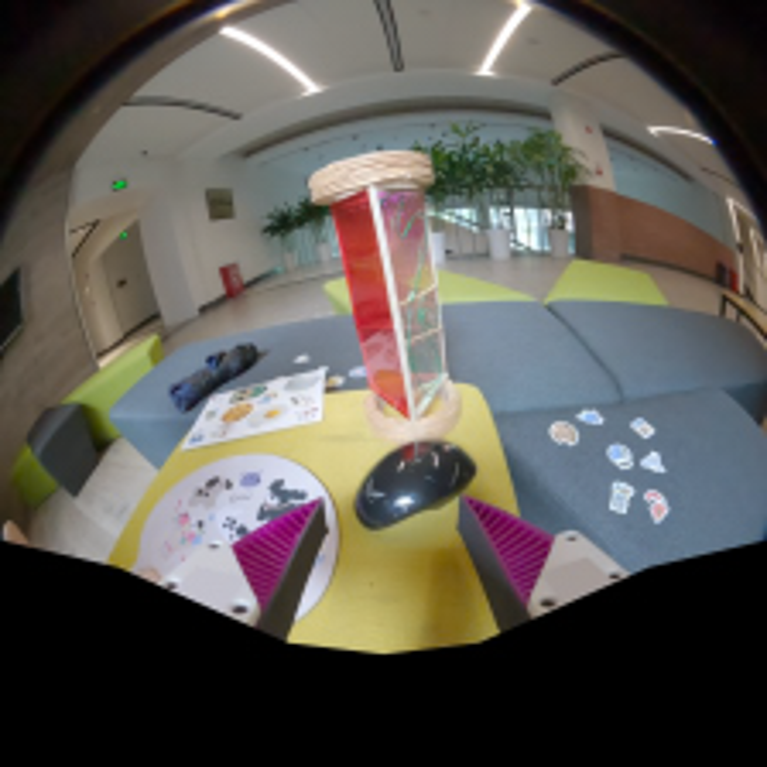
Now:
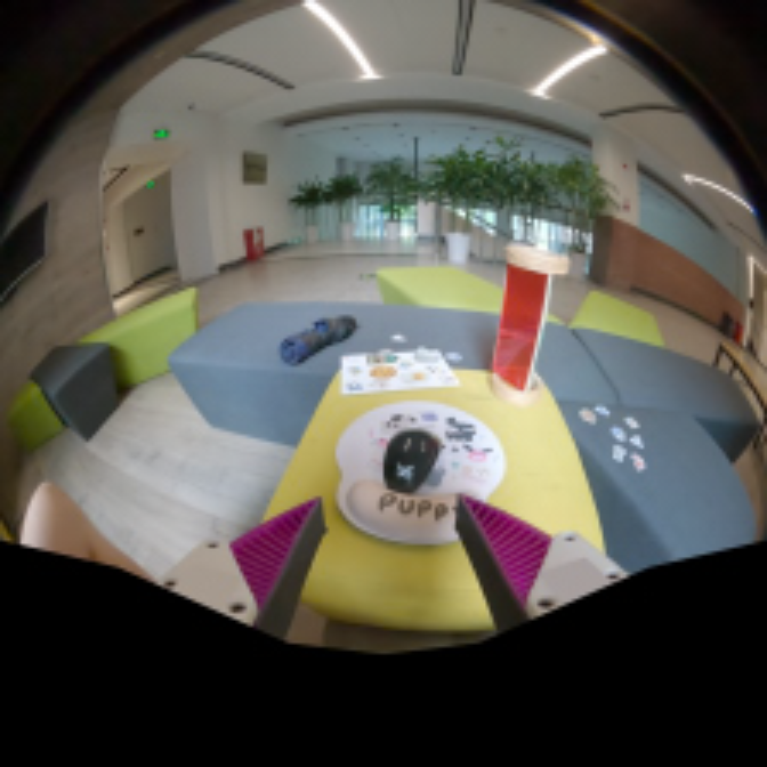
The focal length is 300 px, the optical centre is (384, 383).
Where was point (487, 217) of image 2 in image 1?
[460, 211]
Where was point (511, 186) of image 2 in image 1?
[475, 173]
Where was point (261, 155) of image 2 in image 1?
[226, 190]
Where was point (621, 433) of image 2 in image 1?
[626, 452]
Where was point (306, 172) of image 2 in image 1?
[275, 200]
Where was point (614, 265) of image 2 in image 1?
[599, 235]
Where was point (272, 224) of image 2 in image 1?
[248, 257]
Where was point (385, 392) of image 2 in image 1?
[220, 442]
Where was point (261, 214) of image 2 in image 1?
[235, 248]
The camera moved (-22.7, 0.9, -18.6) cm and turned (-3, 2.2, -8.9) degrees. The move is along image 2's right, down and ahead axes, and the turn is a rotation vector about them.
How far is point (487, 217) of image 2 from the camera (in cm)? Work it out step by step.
In image 1: (460, 211)
Lens distortion: too large to triangulate
Depth by eye ≈ 403.3 cm
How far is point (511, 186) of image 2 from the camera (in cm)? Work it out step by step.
In image 1: (475, 173)
Lens distortion: too large to triangulate
Depth by eye ≈ 309.2 cm
